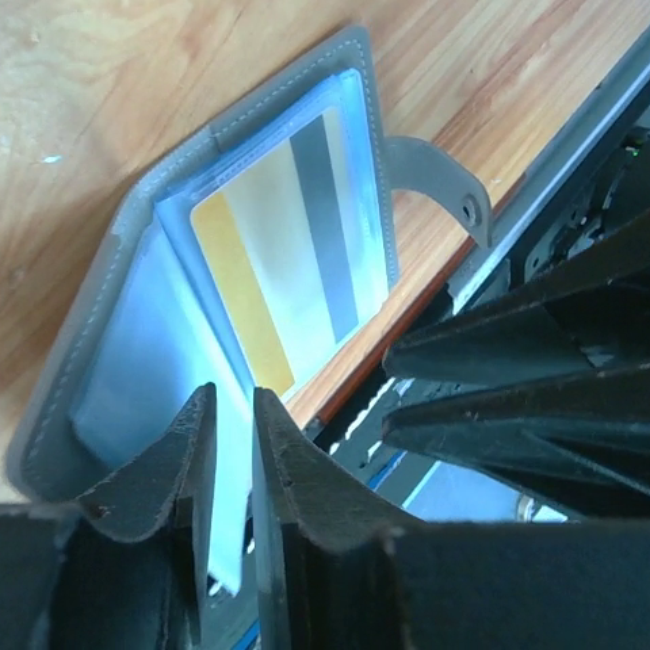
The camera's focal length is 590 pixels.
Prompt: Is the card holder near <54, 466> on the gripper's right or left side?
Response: Left.

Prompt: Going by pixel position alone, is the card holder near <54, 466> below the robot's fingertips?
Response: Yes.

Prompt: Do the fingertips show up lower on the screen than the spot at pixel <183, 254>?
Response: Yes.

